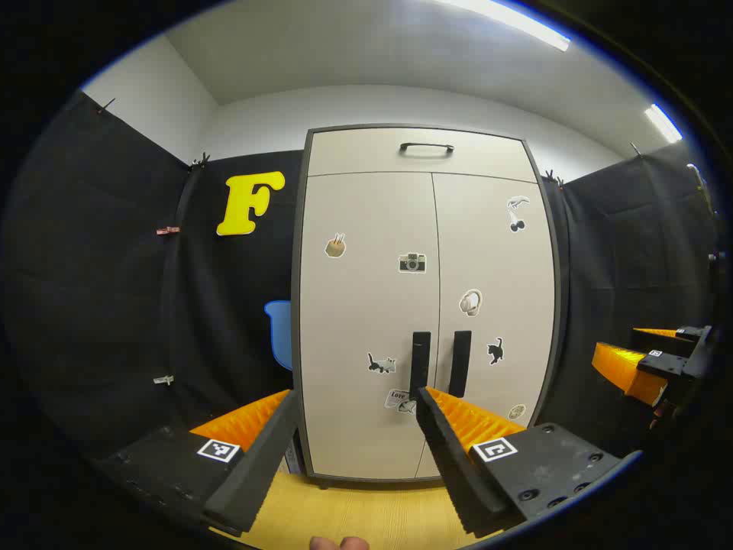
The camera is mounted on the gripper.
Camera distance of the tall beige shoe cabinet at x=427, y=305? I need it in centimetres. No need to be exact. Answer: about 43 cm
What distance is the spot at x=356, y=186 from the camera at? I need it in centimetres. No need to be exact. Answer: about 46 cm
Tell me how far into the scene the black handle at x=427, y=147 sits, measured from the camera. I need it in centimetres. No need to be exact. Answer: about 47 cm
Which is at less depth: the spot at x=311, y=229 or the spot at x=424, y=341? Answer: the spot at x=424, y=341
